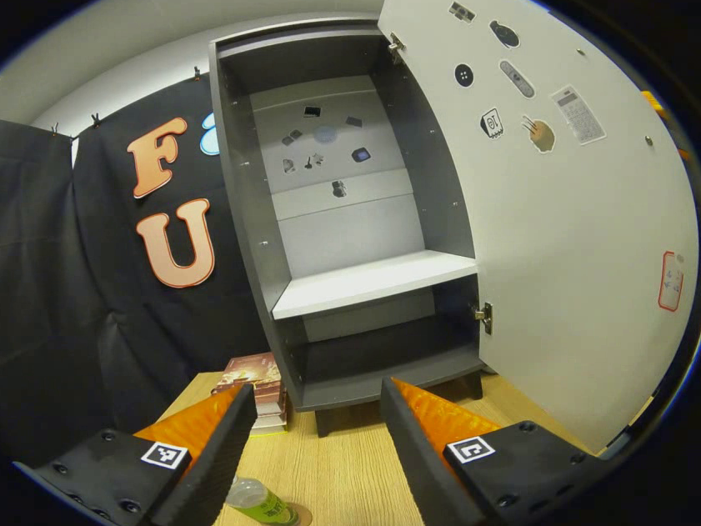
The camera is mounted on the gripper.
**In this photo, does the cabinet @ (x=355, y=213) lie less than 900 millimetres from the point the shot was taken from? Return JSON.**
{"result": true}

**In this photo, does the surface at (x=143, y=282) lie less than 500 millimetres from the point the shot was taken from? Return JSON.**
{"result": false}

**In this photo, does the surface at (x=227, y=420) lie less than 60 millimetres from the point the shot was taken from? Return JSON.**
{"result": false}

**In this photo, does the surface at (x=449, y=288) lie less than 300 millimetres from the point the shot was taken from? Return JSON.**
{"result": false}

